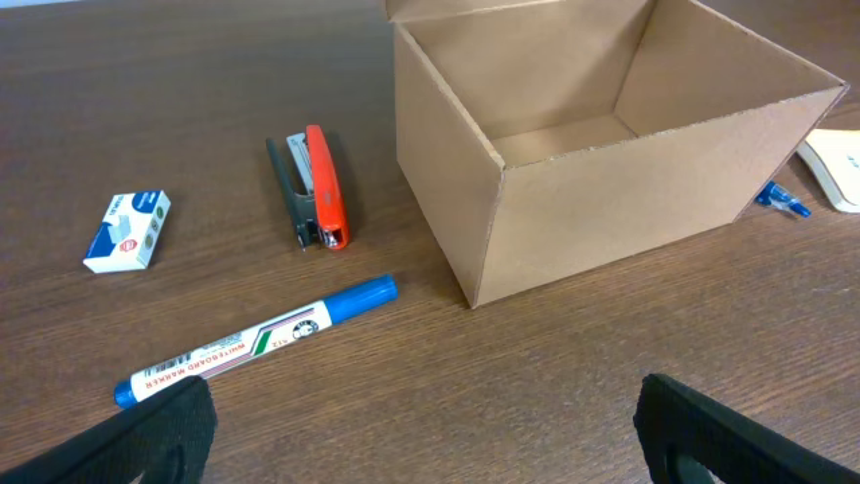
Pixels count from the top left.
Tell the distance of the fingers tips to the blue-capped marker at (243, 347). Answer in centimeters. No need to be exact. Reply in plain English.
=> Straight-line range from the fingertips to the blue-capped marker at (243, 347): 15 cm.
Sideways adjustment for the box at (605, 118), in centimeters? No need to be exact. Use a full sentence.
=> Compared with the fingertips, the box at (605, 118) sits off to the side by 14 cm to the right.
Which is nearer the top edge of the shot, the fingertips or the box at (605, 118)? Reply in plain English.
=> The box at (605, 118) is nearer the top of the shot than the fingertips.
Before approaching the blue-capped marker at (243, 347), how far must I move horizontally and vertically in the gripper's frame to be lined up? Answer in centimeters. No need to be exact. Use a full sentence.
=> To center the blue-capped marker at (243, 347) on the tool axis, the gripper moves 9 cm to the left and 7 cm down.
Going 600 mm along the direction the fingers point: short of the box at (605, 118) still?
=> no
